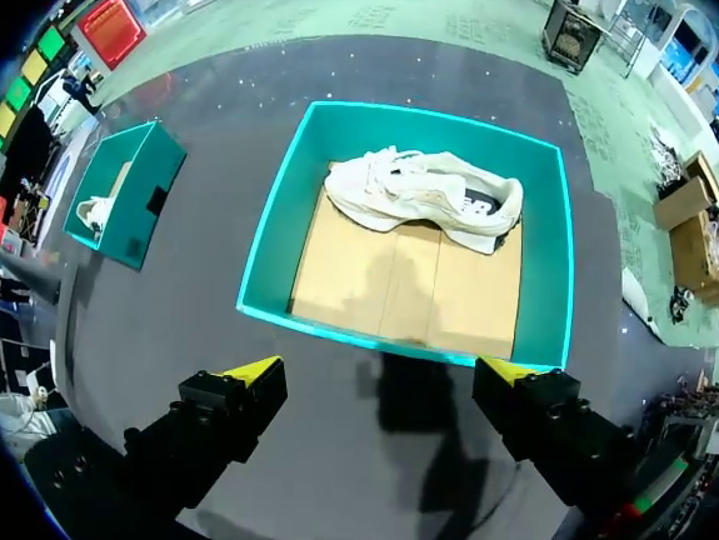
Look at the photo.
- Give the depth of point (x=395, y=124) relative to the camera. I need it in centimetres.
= 33.2
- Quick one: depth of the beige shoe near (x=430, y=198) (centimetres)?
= 29.7
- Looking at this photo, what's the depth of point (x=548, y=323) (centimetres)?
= 26.1
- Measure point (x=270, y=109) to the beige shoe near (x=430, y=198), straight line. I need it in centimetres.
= 47.0
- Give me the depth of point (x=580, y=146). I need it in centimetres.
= 42.0
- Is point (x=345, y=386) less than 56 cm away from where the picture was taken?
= yes
